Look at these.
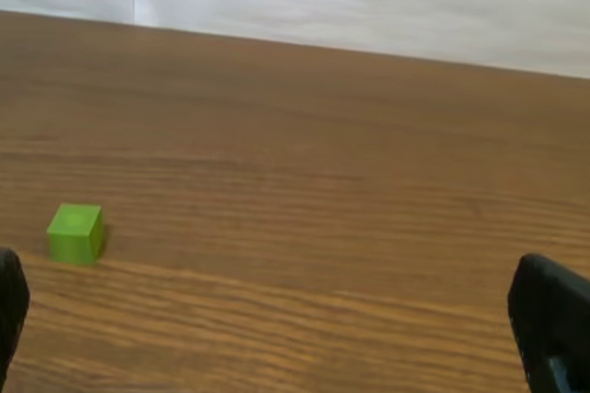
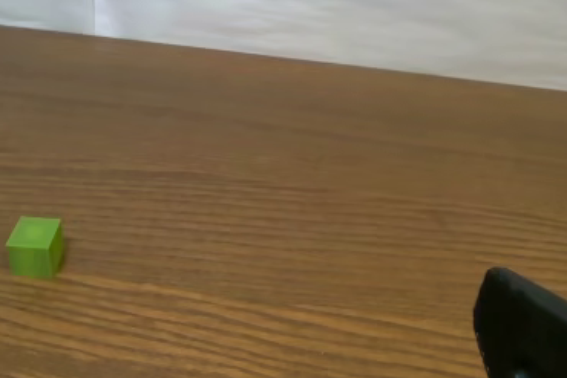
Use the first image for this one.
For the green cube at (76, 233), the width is 31 mm.
